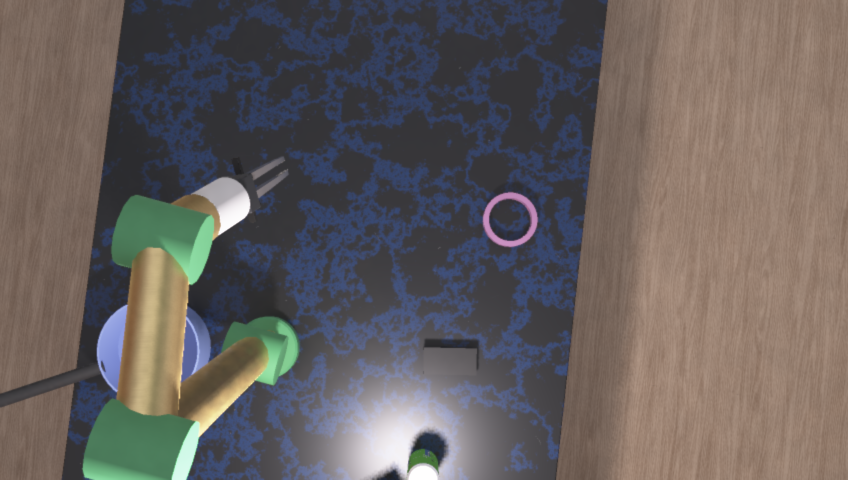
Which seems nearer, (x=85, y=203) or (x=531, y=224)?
(x=531, y=224)

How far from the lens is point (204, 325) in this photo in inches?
64.01

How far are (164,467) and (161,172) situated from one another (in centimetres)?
85.1

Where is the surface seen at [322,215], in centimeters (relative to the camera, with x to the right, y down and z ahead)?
(-18.0, -4.3, 164.5)

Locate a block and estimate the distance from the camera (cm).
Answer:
(450, 360), 160.7 cm

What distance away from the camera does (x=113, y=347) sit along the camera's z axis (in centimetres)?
160.7

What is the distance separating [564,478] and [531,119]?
1004 millimetres

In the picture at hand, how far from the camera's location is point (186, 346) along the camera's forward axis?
1.63m

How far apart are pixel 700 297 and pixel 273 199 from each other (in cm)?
115.1

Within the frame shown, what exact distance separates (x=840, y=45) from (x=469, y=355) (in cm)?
136.0

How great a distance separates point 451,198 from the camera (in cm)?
164.7

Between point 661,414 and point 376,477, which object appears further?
point 661,414

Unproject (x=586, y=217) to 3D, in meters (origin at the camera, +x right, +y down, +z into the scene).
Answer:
(0.399, -0.055, 2.277)

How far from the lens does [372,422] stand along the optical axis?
1.63 m

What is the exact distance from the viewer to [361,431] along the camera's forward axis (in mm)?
1629

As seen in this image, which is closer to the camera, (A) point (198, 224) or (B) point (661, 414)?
(A) point (198, 224)

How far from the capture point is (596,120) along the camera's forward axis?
7.505ft

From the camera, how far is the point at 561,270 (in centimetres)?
164.2
